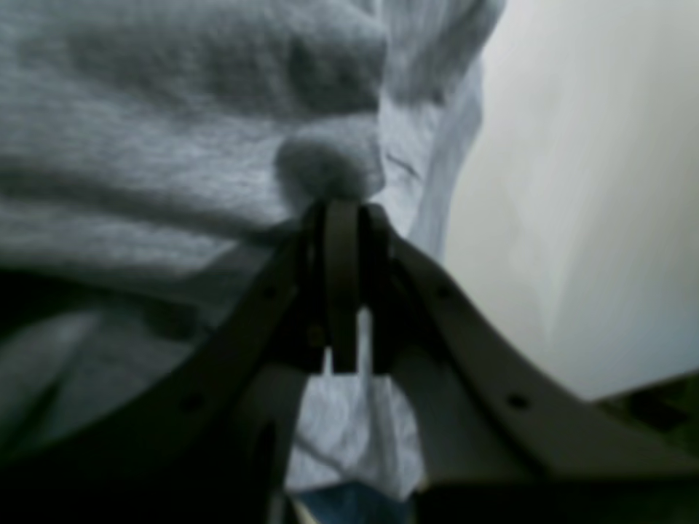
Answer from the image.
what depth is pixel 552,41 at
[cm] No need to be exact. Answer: 24 centimetres.
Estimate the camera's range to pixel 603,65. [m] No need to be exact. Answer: 0.28 metres.
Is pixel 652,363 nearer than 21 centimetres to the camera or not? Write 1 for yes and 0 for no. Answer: 0
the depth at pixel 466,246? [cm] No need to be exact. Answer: 23 centimetres.
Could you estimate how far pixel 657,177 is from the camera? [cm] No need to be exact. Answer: 34 centimetres.
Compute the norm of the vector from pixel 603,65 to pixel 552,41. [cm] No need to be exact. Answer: 7 centimetres.
